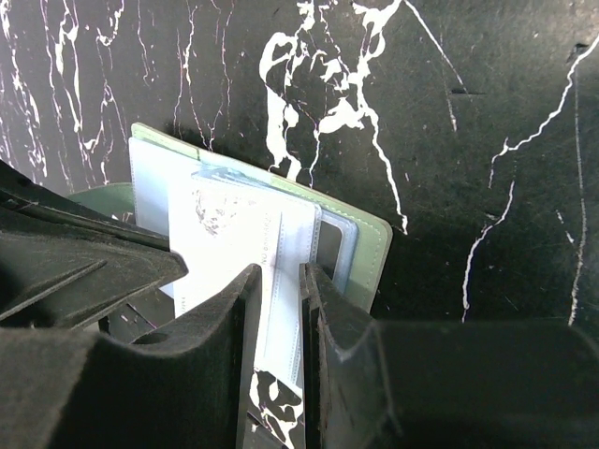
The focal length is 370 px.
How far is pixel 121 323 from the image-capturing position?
347mm

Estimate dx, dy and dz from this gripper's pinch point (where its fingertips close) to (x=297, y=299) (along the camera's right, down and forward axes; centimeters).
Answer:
(0.7, 1.4, 1.0)

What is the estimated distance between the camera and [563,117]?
9.2cm

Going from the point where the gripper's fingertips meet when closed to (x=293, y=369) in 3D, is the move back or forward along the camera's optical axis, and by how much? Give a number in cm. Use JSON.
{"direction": "forward", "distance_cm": 2.3}

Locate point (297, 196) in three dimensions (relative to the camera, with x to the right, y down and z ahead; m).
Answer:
(-0.001, -0.013, 0.150)

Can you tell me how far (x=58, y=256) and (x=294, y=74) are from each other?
0.127 meters

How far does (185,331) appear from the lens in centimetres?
7.7

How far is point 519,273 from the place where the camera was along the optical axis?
4.28 inches

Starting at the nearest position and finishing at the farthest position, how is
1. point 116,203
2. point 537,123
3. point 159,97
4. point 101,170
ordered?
point 537,123 < point 159,97 < point 116,203 < point 101,170

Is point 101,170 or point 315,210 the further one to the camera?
point 101,170

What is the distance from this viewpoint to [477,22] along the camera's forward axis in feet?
0.322

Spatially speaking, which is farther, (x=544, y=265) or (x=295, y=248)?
(x=295, y=248)

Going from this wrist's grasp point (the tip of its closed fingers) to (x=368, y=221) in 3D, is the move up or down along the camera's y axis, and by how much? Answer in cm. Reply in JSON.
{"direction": "up", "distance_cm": 1.9}

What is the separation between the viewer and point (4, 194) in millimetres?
159

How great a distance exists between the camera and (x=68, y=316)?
6.90 inches

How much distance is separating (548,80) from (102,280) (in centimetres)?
18.4

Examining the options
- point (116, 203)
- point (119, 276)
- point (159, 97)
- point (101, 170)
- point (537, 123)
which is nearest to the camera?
point (537, 123)

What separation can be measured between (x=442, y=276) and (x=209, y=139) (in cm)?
12.6

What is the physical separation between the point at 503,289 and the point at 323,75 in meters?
0.094

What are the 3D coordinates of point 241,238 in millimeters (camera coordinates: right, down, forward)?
(-26, 4, 162)

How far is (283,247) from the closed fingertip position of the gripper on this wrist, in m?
0.010

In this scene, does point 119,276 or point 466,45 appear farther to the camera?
point 119,276

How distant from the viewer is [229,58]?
160 millimetres

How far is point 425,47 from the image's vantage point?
0.108m

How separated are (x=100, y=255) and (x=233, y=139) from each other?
0.080 metres

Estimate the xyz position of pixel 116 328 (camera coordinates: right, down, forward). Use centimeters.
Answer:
(-18.1, 9.9, 36.0)

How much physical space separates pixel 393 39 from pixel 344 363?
0.104m
